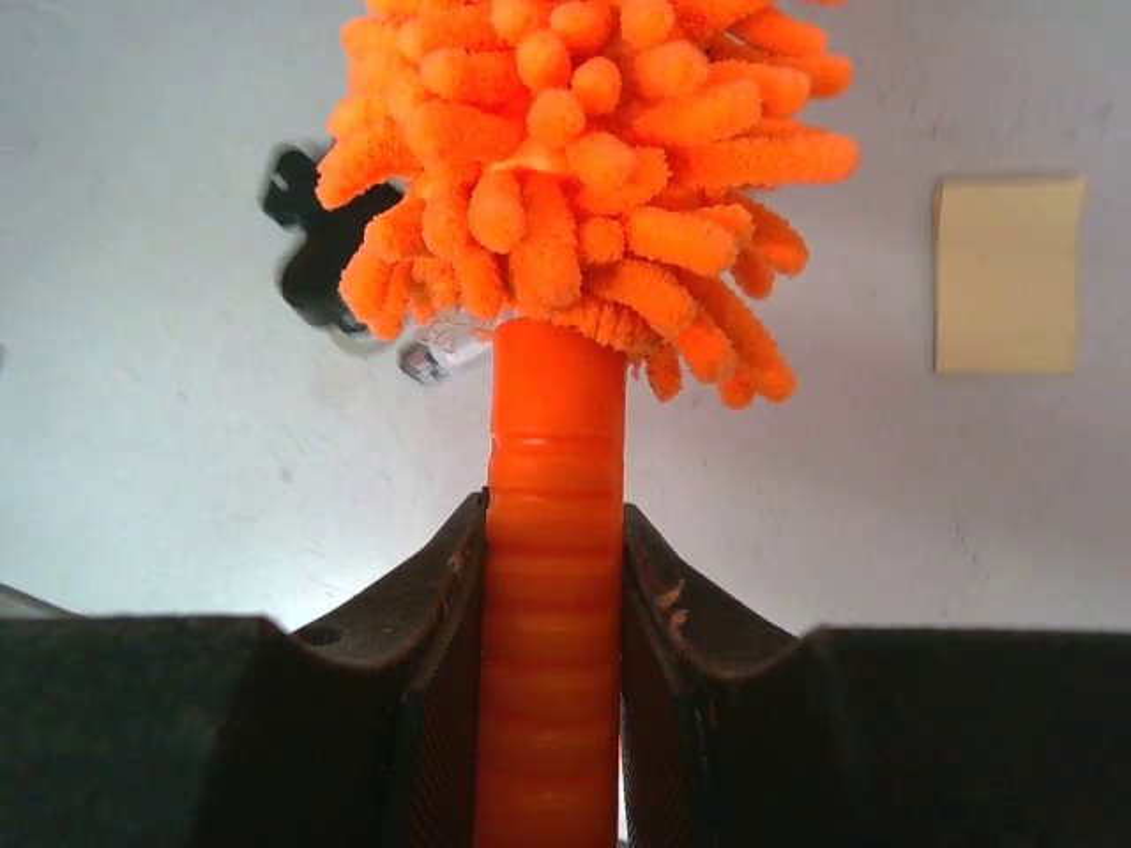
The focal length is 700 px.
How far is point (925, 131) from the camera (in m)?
0.291
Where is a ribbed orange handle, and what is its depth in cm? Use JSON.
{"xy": [555, 516], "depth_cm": 11.6}
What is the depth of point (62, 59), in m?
0.392
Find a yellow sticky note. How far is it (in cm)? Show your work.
Location: (1002, 230)
Edge pixels: (1010, 181), (1010, 371)
Size in the image = 371 - 181 = 190 px
Real size ≈ 7.6 cm
Distance = focal length × real size / size in the image = 700 × 7.6 / 190 = 28.0 cm
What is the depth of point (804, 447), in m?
0.290
